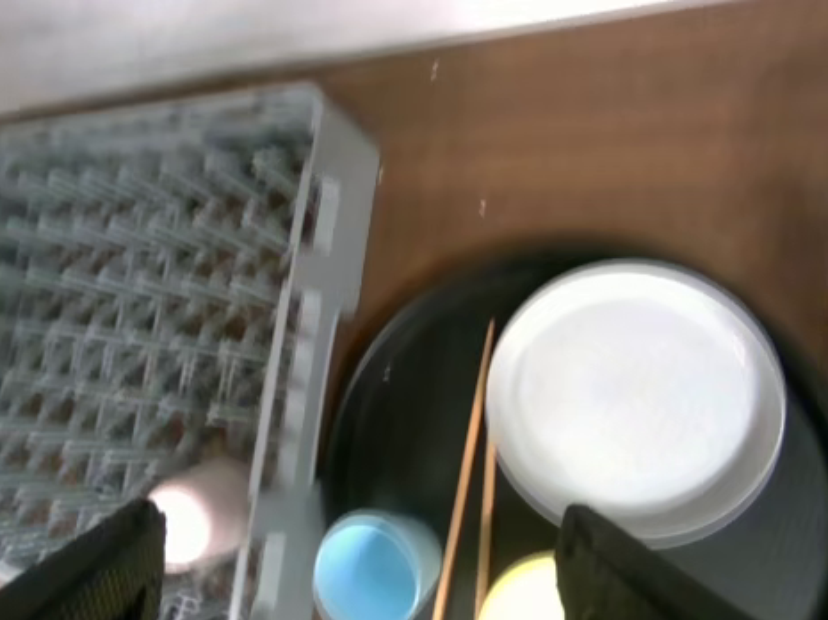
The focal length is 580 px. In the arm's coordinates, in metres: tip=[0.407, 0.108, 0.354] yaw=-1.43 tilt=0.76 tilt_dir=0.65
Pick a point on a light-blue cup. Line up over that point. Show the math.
Light-blue cup: pixel (380, 551)
Where the gripper would land: (567, 468)
Error right in the image ≈ -0.126 m
Error up in the image ≈ -0.059 m
Image right, in the arm's axes = (cos(yaw), sin(yaw)) = (cos(-1.43), sin(-1.43)) = (0.140, -0.990)
Image up, in the arm's axes = (-sin(yaw), cos(yaw)) = (0.990, 0.140)
Move = error right · image right + error up · image up = -0.126 · (0.140, -0.990) + (-0.059) · (0.990, 0.140) = (-0.076, 0.116) m
New position = tip + move = (0.407, 0.108) + (-0.076, 0.116) = (0.331, 0.224) m
Distance to move = √((-0.076)² + 0.116²) = 0.139 m
Lined up to begin with (within 0.02 m)? 0.139 ≥ 0.02, so no
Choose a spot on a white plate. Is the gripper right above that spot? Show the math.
White plate: pixel (636, 383)
Where the gripper would land: (567, 468)
Error right in the image ≈ 0.051 m
Error up in the image ≈ 0.058 m
Image right, in the arm's axes = (cos(yaw), sin(yaw)) = (cos(-1.43), sin(-1.43)) = (0.140, -0.990)
Image up, in the arm's axes = (-sin(yaw), cos(yaw)) = (0.990, 0.140)
Move = error right · image right + error up · image up = 0.051 · (0.140, -0.990) + 0.058 · (0.990, 0.140) = (0.065, -0.042) m
New position = tip + move = (0.407, 0.108) + (0.065, -0.042) = (0.472, 0.066) m
Distance to move = √(0.065² + (-0.042)²) = 0.077 m
Lined up (within 0.02 m)? 0.077 ≥ 0.02, so no
